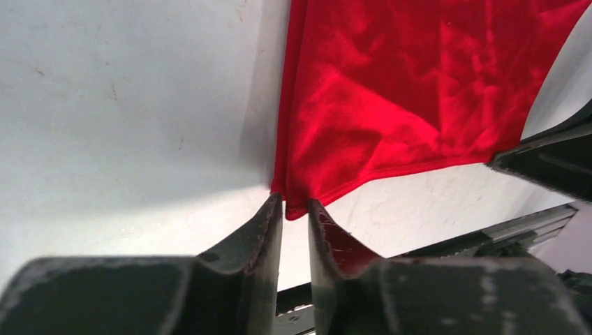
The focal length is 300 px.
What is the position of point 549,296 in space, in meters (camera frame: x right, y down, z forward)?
(0.026, 0.013, 0.031)

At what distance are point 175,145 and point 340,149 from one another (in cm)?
8.6

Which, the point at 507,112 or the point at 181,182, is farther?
the point at 507,112

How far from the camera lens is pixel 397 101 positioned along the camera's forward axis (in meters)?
0.172

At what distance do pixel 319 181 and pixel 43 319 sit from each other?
145 mm

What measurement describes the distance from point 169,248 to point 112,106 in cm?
7.7

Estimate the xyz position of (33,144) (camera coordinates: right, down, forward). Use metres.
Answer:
(-0.088, -0.008, 0.099)

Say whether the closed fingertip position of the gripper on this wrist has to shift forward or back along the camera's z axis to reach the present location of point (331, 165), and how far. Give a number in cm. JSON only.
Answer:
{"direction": "forward", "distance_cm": 2.0}

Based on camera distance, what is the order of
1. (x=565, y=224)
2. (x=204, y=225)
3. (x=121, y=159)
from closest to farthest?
(x=121, y=159)
(x=204, y=225)
(x=565, y=224)

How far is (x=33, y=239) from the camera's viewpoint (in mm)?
114

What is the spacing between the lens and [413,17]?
150 mm

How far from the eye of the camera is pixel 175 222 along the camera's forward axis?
5.64 inches

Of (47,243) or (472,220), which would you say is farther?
(472,220)

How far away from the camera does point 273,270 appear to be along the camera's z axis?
10.1cm

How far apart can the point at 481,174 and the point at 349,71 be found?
225 mm

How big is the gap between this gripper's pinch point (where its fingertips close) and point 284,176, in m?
0.018

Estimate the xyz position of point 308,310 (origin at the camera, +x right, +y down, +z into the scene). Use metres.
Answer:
(0.010, 0.120, 0.254)

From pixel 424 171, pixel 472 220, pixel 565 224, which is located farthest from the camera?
pixel 565 224

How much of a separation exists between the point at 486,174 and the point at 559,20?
0.471 ft

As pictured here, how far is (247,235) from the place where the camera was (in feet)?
0.310

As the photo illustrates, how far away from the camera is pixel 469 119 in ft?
0.726

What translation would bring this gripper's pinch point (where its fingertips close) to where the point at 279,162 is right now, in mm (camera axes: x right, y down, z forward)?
(-8, -21, 5)

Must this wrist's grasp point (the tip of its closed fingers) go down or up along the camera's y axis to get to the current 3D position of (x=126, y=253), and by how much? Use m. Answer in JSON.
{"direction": "down", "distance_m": 0.022}

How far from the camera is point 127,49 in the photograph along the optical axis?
9.9 centimetres

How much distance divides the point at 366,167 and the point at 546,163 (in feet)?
0.568

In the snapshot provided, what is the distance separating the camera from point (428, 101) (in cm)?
18.6

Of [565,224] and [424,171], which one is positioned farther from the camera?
[565,224]
